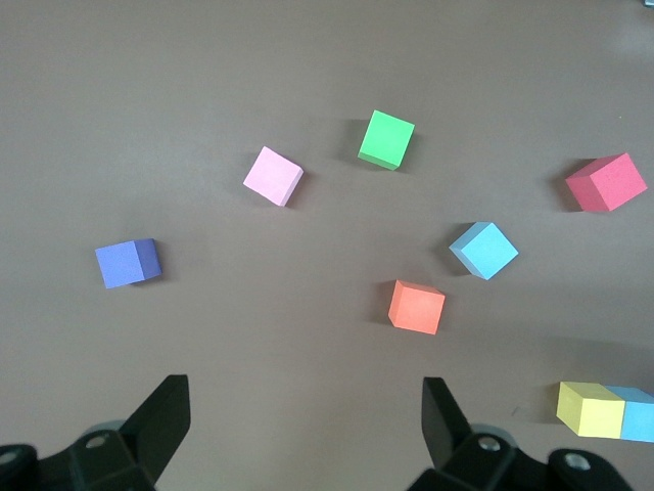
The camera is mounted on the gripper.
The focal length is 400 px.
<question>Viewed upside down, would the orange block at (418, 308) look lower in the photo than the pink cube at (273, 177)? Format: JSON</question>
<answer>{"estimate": "no"}</answer>
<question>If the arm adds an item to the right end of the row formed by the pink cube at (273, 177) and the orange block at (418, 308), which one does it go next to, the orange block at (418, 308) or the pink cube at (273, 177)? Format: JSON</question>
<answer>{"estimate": "the orange block"}</answer>
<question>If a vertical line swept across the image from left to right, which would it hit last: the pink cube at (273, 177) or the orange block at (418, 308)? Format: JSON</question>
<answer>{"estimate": "the orange block"}</answer>
